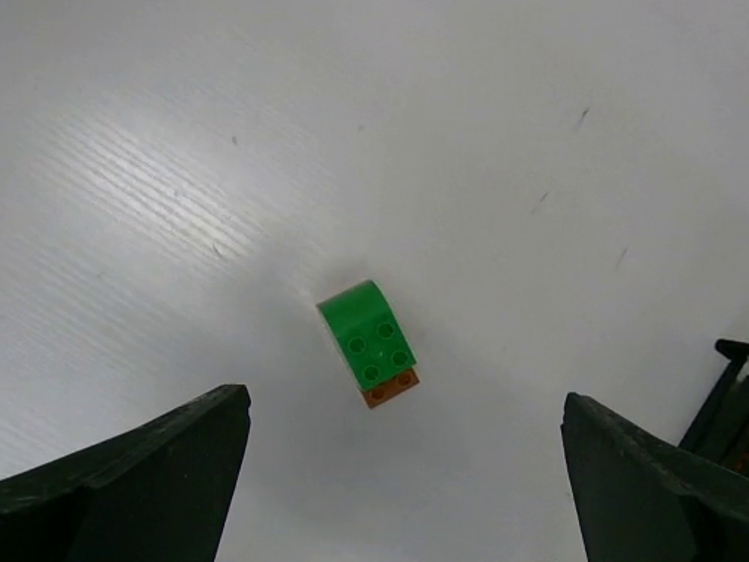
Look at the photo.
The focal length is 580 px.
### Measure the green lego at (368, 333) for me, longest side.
0.049 metres, roughly.

